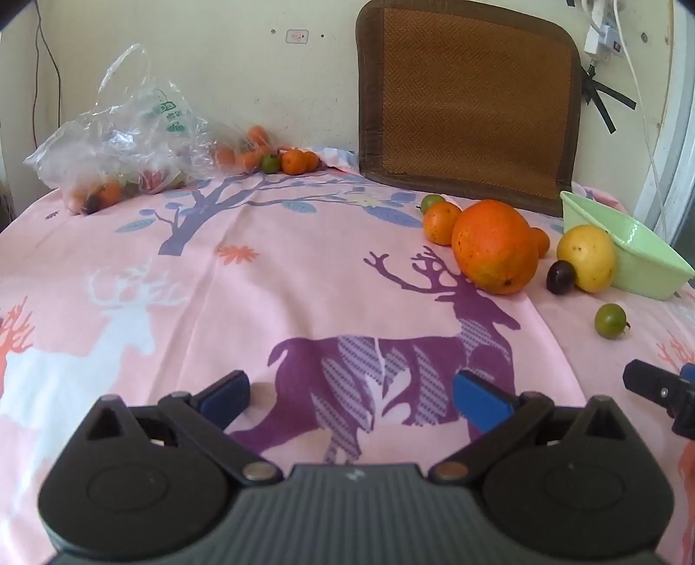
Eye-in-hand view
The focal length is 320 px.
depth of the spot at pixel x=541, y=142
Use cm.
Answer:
Approximately 42.9 cm
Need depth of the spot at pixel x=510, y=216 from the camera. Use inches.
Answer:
Approximately 8.1 in
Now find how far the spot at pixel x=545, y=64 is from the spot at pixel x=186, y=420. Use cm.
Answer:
Approximately 60.0 cm
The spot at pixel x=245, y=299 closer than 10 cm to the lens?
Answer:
No
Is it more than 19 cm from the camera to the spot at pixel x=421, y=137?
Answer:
Yes
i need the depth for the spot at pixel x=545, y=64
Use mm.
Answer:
Approximately 346 mm
